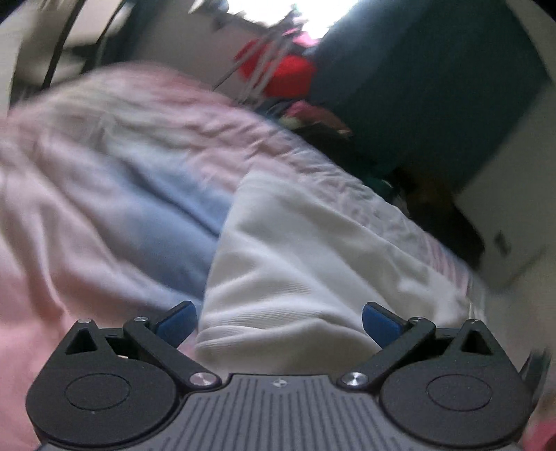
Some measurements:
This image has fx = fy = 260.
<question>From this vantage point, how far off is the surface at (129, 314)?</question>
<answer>0.17 m</answer>
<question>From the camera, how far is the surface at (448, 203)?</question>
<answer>1.58 m</answer>
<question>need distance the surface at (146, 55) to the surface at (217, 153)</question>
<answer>1.69 m</answer>
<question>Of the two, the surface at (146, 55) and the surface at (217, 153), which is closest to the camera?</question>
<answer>the surface at (217, 153)</answer>
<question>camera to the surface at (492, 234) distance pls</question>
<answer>1.42 m</answer>
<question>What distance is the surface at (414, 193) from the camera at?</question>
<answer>1.68 m</answer>
